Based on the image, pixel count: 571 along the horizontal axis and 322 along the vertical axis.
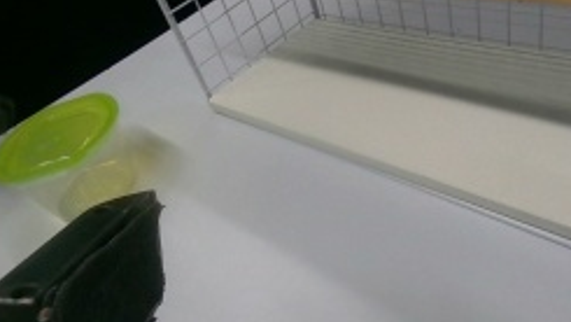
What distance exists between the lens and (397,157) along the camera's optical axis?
334mm

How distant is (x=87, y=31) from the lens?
1097mm

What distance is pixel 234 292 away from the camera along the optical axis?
1.007 ft

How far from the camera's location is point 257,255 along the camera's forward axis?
325 mm

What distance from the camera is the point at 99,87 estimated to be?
60.8 cm

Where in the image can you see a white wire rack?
(525, 136)

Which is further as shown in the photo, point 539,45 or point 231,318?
point 539,45

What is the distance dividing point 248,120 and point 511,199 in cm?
23.3

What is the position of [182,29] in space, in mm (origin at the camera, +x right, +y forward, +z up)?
(-129, 666, 166)

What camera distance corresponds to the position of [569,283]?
0.242m

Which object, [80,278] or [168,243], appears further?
[168,243]

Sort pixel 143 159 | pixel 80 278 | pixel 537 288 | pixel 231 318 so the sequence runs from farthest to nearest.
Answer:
1. pixel 143 159
2. pixel 231 318
3. pixel 537 288
4. pixel 80 278

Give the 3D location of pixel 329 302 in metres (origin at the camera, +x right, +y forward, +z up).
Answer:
(0.025, 0.279, -0.079)

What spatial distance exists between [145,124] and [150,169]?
0.077 metres

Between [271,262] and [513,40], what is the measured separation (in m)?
0.267

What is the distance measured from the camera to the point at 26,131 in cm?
42.5

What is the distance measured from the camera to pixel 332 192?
1.139 ft

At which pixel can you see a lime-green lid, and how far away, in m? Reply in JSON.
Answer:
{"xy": [57, 134], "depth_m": 0.412}

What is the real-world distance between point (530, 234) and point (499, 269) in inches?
1.15
